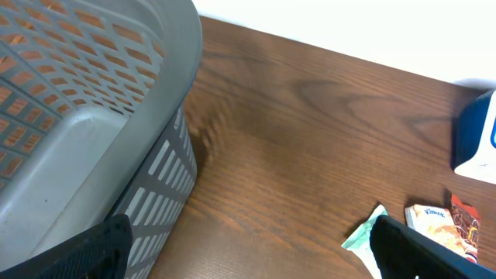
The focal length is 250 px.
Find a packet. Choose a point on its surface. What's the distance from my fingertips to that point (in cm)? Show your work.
Where the fingertips would meet: pixel (247, 229), depth ≈ 9.5 cm
Packet: pixel (463, 212), depth ≈ 34.8 cm
Ahead = object depth - fingertip depth = 34.8 - 9.5 = 25.3 cm
Right of the fingertips ≈ 30.0 cm
Down from the fingertips ≈ 6.8 cm
Straight-line distance = sqrt(ahead^2 + right^2 + down^2) = sqrt(25.3^2 + 30.0^2 + 6.8^2) = 39.8 cm
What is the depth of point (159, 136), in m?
0.13
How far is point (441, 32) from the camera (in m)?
0.36
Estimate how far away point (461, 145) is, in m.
0.39
